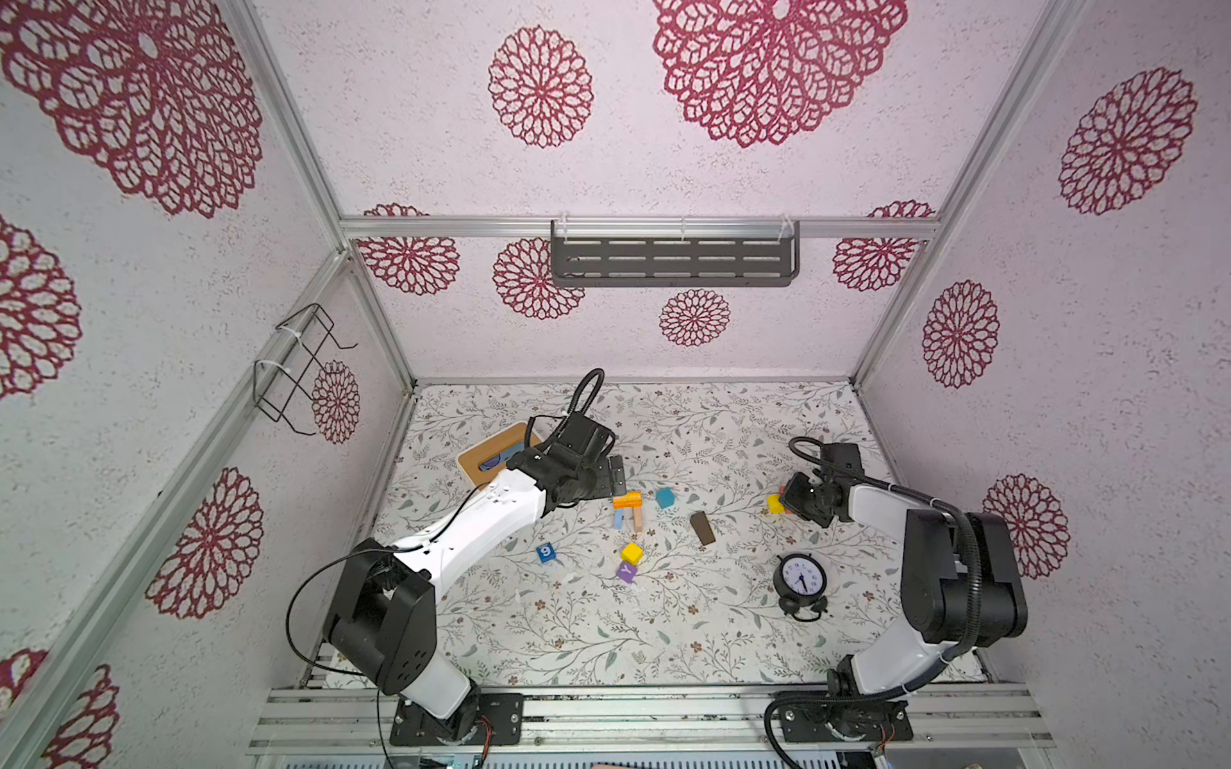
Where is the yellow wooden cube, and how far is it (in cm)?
(633, 554), 91.4 cm
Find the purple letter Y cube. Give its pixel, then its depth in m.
(626, 571), 0.903 m
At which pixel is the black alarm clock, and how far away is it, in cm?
(799, 579), 87.5 cm
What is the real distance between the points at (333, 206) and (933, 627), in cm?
114.1
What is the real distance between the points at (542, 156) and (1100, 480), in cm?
100.6
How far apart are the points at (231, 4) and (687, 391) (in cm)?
105.2
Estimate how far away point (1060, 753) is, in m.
0.729
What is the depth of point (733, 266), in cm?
95.0
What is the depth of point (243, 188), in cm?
72.5
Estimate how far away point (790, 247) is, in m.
0.948
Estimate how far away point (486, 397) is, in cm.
120.6
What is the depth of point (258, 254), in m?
0.754
